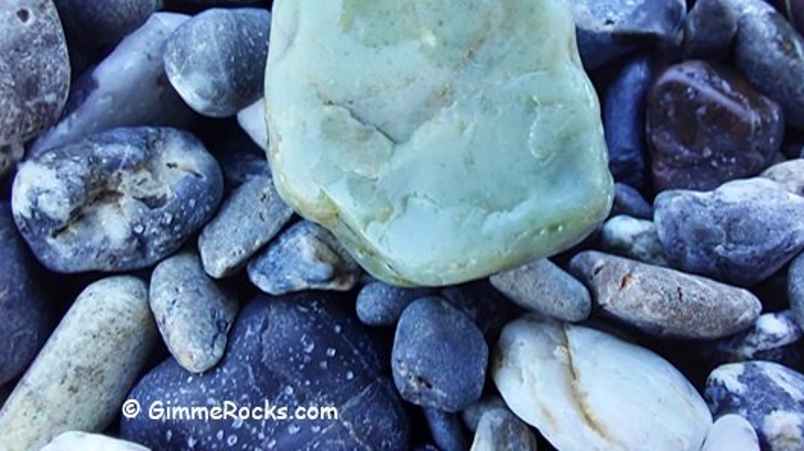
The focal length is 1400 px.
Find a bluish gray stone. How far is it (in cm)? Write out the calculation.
Pixel: (116, 199)
Edge pixels: (17, 222), (221, 173)
Size in the image = √((221 − 17)² + (222 − 173)²) = 210 px
Physical size ≈ 3.8 cm
Distance = focal length × physical size / size in the image = 1400 × 3.8 / 210 = 25.3 cm
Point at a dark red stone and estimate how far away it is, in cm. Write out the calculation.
Pixel: (709, 126)
Edge pixels: (648, 125), (783, 129)
Size in the image = √((783 − 648)² + (129 − 125)²) = 135 px
Physical size ≈ 2.7 cm
Distance = focal length × physical size / size in the image = 1400 × 2.7 / 135 = 28.0 cm
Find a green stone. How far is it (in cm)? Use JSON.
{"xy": [435, 104], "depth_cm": 23.4}
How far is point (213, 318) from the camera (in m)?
0.256
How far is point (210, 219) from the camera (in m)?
0.264
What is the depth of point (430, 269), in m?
0.227
